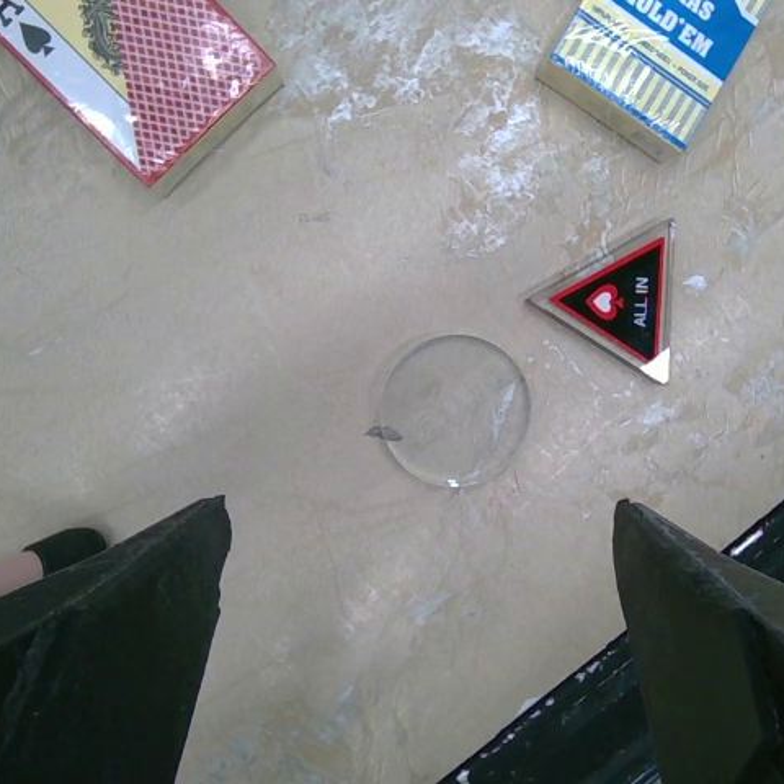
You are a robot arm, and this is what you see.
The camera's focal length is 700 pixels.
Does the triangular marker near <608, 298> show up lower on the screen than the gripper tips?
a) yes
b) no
b

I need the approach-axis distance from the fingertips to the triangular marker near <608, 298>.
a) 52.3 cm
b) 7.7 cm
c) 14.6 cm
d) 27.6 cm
c

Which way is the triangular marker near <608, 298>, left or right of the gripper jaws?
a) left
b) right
b

